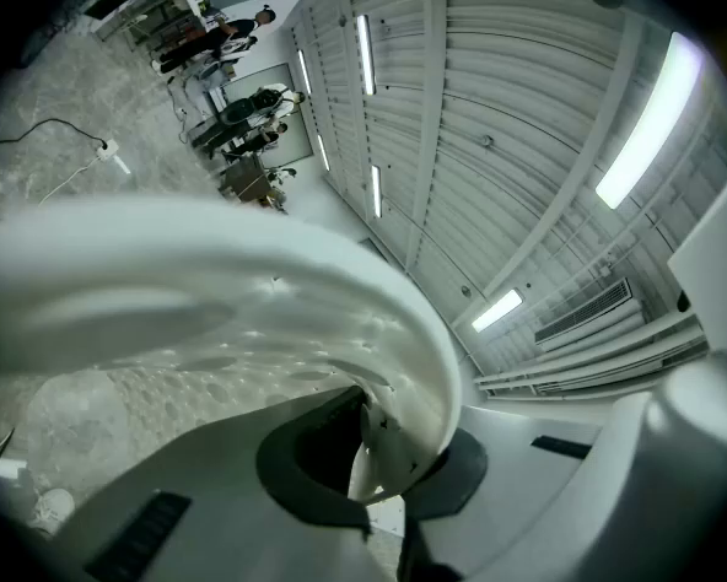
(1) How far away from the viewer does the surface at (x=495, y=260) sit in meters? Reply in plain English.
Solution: The surface at (x=495, y=260) sits 2.24m from the camera.
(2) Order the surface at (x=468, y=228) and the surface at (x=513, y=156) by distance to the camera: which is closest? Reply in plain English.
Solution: In the depth comparison of the surface at (x=468, y=228) and the surface at (x=513, y=156), the closer one is the surface at (x=513, y=156).
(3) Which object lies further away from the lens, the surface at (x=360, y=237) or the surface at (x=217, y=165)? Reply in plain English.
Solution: Of the surface at (x=360, y=237) and the surface at (x=217, y=165), the camera is farther from the surface at (x=360, y=237).
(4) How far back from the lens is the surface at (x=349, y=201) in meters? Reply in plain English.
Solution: Judging by eye, the surface at (x=349, y=201) is 6.09m from the camera.
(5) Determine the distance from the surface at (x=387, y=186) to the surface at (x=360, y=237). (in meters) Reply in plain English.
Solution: The vector from the surface at (x=387, y=186) to the surface at (x=360, y=237) has a length of 1.88m.
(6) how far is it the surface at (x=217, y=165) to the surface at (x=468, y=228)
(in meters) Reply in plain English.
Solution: Taking depth into account, the surface at (x=217, y=165) and the surface at (x=468, y=228) are 4.43m apart.
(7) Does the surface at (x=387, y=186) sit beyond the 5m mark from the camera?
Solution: No
